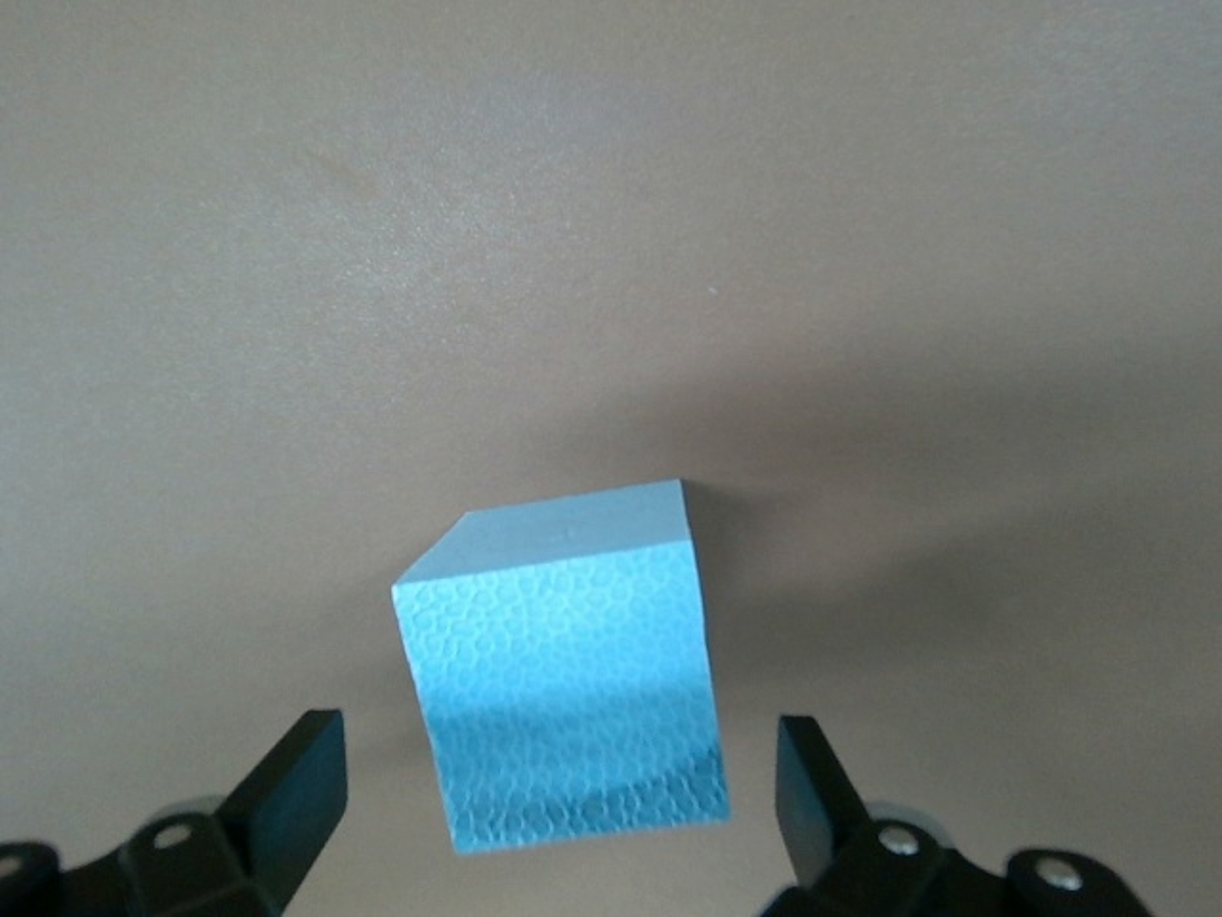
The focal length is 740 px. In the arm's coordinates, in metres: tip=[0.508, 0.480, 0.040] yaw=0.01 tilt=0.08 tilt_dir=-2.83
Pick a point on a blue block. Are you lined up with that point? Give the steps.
Blue block: pixel (554, 612)
Spot straight below the gripper: (567, 730)
Offset right in the image ≈ 0.001 m
Offset up in the image ≈ 0.034 m
Image right, in the arm's axes = (cos(yaw), sin(yaw)) = (cos(0.01), sin(0.01)) = (1.000, 0.010)
Image up, in the arm's axes = (-sin(yaw), cos(yaw)) = (-0.010, 1.000)
Move = offset right × image right + offset up × image up = 0.001 × (1.000, 0.010) + 0.034 × (-0.010, 1.000) = (0.001, 0.034) m
Target = tip + move = (0.508, 0.480) + (0.001, 0.034) = (0.509, 0.514) m
Length of the move = √(0.001² + 0.034²) = 0.034 m
Lined up (within 0.02 m)? 0.034 ≥ 0.02, so no
